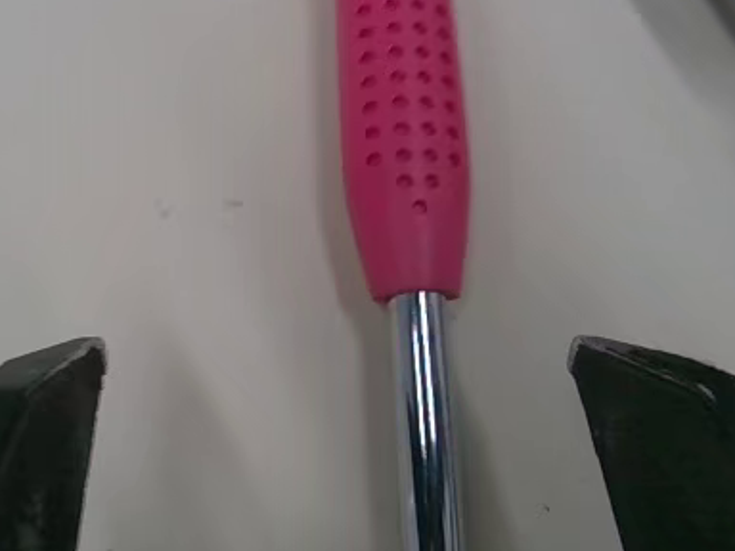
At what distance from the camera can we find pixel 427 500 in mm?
113

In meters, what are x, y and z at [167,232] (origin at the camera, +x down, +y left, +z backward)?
(-0.008, 0.036, -0.131)

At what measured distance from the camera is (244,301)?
0.423 ft

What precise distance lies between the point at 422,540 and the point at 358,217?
2.03 inches

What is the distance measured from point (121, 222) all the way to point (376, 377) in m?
0.053

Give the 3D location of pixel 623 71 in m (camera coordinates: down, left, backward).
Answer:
(-0.037, -0.046, -0.145)

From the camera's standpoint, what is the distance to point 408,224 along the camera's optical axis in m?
0.121

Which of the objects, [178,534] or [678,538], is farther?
[178,534]

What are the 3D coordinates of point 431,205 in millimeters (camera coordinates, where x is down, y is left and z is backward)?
(-11, -10, -121)

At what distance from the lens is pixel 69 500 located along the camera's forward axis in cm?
7.8

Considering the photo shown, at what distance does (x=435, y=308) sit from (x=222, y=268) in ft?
0.123

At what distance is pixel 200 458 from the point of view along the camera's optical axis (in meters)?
0.121

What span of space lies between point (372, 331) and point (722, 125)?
73mm

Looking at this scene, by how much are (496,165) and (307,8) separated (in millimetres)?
47

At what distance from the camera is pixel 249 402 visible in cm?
12.4

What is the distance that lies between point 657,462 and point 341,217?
0.225 feet

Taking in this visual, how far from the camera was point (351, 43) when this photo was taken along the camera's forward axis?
0.132m

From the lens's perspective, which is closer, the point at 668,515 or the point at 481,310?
the point at 668,515

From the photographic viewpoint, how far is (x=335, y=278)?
13.1cm

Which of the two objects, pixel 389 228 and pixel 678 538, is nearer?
pixel 678 538

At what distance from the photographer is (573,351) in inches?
4.30
